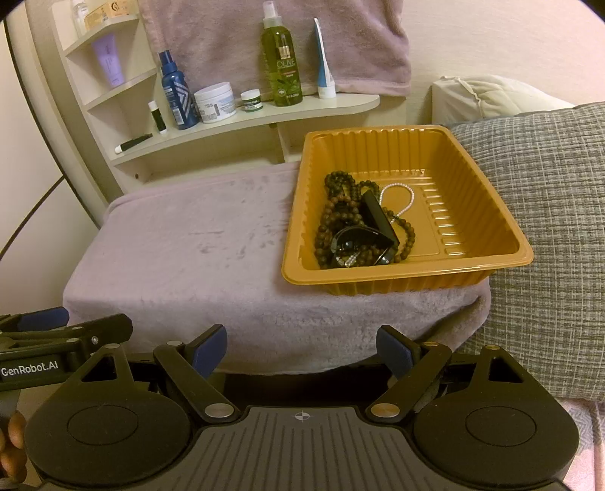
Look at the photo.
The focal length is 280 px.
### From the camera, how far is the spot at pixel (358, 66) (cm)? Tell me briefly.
Estimated at 37.1 centimeters.

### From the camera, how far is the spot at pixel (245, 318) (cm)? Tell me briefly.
Estimated at 29.5 centimeters.

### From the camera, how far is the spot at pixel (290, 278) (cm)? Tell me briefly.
Estimated at 21.2 centimeters.

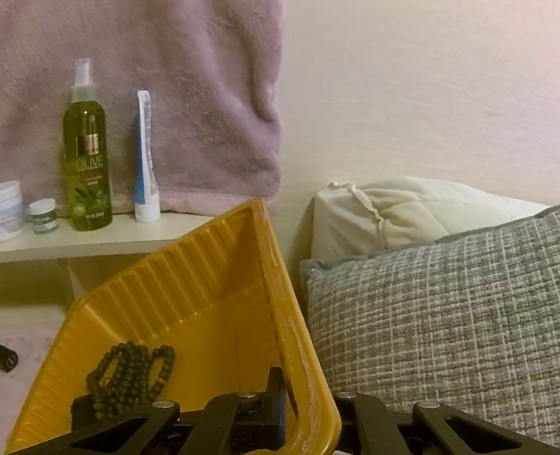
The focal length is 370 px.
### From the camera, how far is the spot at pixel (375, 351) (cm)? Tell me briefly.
Estimated at 27.0 centimeters.

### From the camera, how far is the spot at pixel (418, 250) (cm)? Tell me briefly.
Estimated at 32.0 centimeters.

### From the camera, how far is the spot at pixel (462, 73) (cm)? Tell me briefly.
Estimated at 45.3 centimeters.

